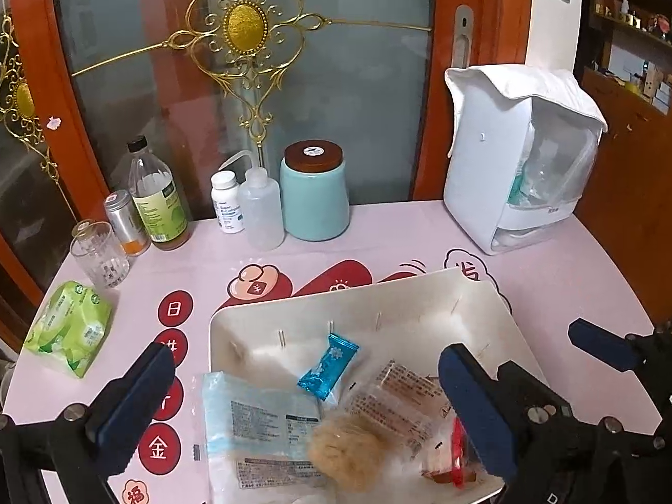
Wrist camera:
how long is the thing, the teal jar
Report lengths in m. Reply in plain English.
In the real world, the longest dimension of the teal jar is about 0.16 m.
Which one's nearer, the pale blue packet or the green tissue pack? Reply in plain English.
Of the two, the pale blue packet and the green tissue pack, the one nearest the camera is the pale blue packet.
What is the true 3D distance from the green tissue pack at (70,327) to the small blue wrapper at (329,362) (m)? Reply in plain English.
A string stretched from the green tissue pack to the small blue wrapper would measure 0.36 m.
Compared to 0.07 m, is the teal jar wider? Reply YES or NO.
YES.
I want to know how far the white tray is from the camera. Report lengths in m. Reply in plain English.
Relative to the camera, the white tray sits at a depth of 0.35 m.
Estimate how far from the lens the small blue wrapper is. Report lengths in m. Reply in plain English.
The camera sees the small blue wrapper at a depth of 0.34 m.
